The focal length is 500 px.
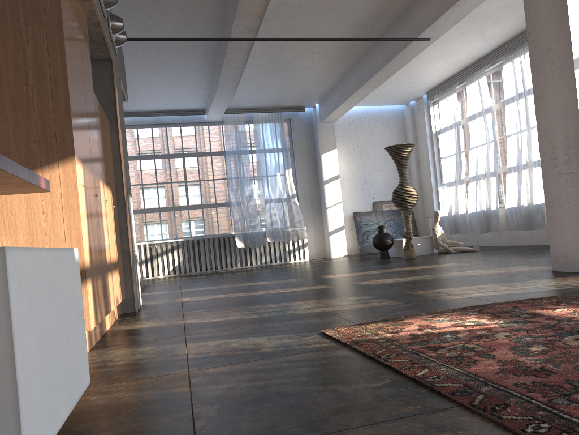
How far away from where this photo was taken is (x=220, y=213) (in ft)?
41.3

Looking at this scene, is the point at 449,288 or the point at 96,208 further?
the point at 449,288

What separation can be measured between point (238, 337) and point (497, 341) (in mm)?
1644

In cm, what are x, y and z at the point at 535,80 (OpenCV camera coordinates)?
(233, -153, 519)

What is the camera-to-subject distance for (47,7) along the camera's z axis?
3166 millimetres

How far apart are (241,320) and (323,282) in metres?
2.57

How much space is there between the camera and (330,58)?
9595mm

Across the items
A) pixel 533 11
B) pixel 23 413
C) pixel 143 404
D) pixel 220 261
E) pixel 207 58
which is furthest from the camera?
pixel 220 261

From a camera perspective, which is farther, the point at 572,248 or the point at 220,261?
the point at 220,261

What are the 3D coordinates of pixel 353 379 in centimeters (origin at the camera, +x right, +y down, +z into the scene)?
(18, 63, 208)

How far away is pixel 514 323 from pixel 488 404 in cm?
125

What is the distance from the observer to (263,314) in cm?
422

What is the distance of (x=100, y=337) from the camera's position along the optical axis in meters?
3.84

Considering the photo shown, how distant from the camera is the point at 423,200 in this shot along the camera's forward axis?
1364cm

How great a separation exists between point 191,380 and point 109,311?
2027 millimetres

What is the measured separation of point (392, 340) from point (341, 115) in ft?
33.3

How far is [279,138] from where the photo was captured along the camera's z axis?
12832mm

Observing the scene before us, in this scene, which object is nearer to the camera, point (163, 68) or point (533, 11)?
point (533, 11)

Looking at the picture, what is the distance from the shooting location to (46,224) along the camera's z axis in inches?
123

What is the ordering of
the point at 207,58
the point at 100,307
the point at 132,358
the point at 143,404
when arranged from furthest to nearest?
1. the point at 207,58
2. the point at 100,307
3. the point at 132,358
4. the point at 143,404

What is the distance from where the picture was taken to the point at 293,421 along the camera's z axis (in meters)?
1.68

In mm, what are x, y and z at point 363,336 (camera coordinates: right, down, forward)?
(300, 611, 2829)

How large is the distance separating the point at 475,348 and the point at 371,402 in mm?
785
